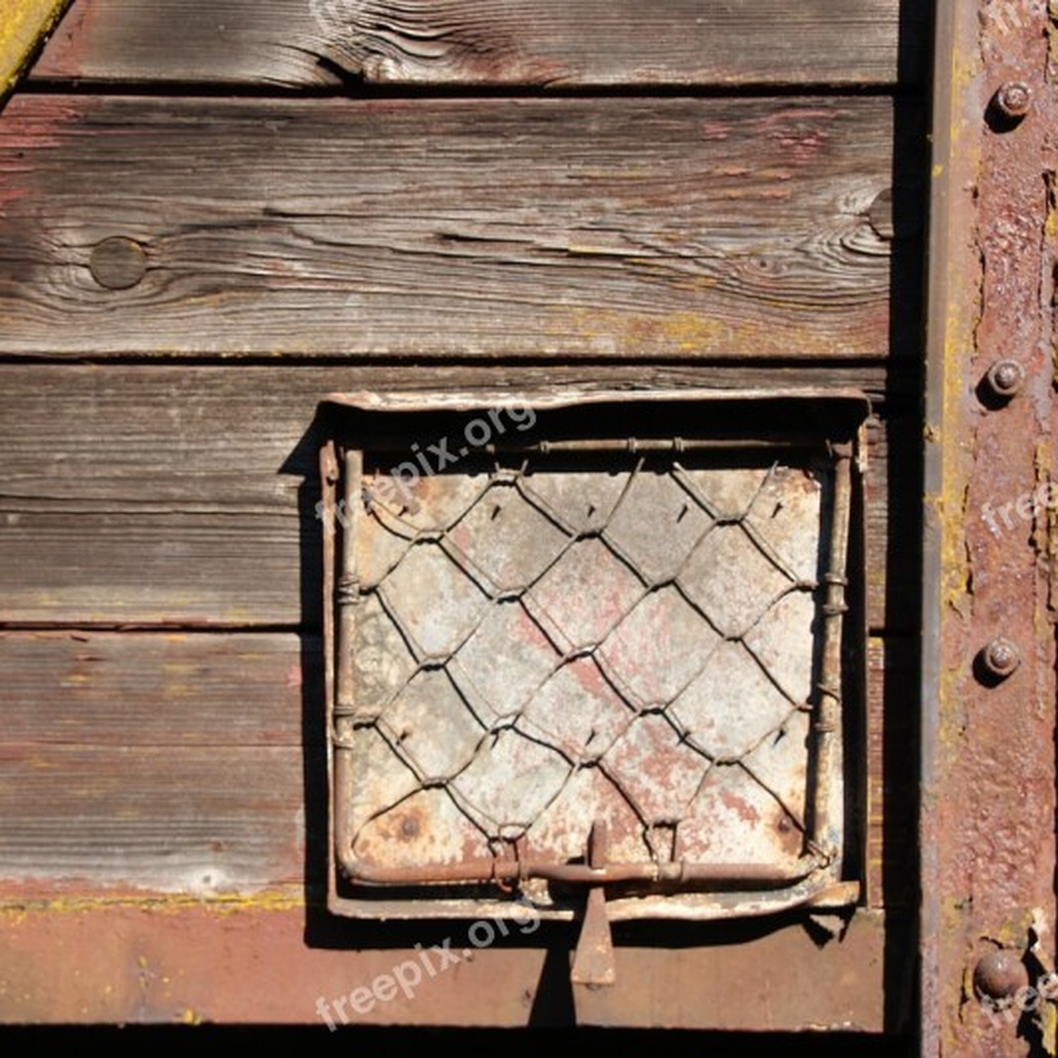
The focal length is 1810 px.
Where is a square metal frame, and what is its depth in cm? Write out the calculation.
Position in the image: (638, 878)
Opposite edges: (324, 536), (860, 802)
Size in pixels = √((860 - 324)² + (802 - 536)²) = 598 px
True size ≈ 30.9 cm
Distance from the camera = focal length × true size / size in pixels = 1810 × 30.9 / 598 = 93.5 cm
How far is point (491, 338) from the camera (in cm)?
93.5
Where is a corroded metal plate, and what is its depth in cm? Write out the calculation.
Position in the image: (592, 667)
Opposite edges: (334, 679), (838, 660)
Size in pixels = √((838 - 334)² + (679 - 660)²) = 504 px
True size ≈ 26.3 cm
Distance from the camera = focal length × true size / size in pixels = 1810 × 26.3 / 504 = 94.5 cm
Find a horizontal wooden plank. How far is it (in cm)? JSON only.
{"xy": [415, 231], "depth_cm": 93.4}
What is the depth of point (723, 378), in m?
0.94
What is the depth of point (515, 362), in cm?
93.8
